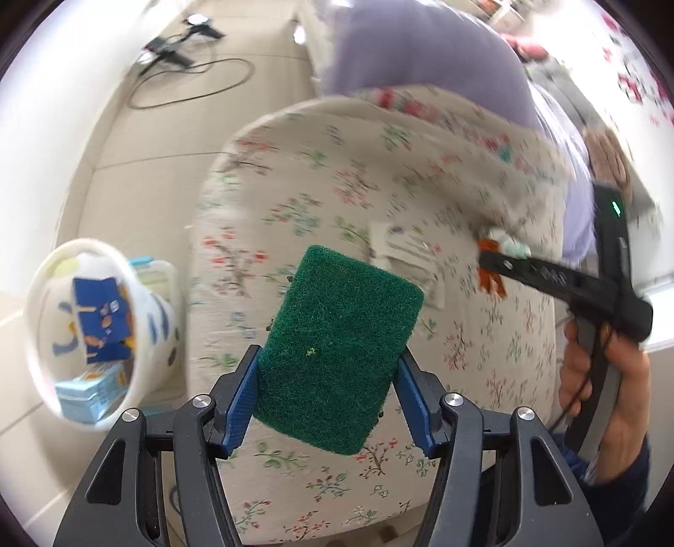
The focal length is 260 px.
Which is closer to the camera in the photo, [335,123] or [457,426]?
[457,426]

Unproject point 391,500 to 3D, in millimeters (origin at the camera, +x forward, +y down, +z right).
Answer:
(201, 234, 67)

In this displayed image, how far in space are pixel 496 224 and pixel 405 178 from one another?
0.149 metres

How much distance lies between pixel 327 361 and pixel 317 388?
1.3cm

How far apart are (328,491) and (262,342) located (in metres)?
0.157

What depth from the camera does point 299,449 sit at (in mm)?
188

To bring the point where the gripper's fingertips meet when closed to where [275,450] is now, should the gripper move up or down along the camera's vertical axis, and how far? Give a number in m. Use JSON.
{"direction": "down", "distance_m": 0.105}

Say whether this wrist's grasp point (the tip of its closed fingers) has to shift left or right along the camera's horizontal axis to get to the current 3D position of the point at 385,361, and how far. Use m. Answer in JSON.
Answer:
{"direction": "right", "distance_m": 0.024}

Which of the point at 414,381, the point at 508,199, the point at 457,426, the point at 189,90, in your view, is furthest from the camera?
the point at 189,90

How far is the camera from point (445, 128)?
20.7 centimetres

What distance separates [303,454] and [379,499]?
0.110 metres

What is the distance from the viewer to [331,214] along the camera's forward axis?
247 millimetres

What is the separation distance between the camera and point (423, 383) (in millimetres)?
85

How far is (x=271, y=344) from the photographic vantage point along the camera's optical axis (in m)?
0.106

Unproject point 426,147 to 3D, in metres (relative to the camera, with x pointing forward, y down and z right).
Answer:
(0.224, -0.140, 0.099)

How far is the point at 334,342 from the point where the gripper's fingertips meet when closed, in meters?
0.028

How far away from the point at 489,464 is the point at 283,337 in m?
0.309

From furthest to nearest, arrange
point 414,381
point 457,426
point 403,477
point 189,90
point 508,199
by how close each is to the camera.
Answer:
point 189,90 > point 508,199 > point 403,477 > point 414,381 > point 457,426

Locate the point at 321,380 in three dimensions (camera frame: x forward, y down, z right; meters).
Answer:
(0.102, 0.040, -0.004)

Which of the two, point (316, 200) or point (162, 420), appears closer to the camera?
point (162, 420)

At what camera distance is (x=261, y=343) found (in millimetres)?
199

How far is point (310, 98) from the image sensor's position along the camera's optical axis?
717 mm

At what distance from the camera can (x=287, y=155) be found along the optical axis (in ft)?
0.790

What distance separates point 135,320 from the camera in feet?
0.566

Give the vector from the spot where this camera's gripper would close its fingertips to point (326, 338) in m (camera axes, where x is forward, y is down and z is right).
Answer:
(-0.026, -0.013, -0.001)

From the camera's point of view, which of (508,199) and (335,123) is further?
(508,199)

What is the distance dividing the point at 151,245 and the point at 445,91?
590mm
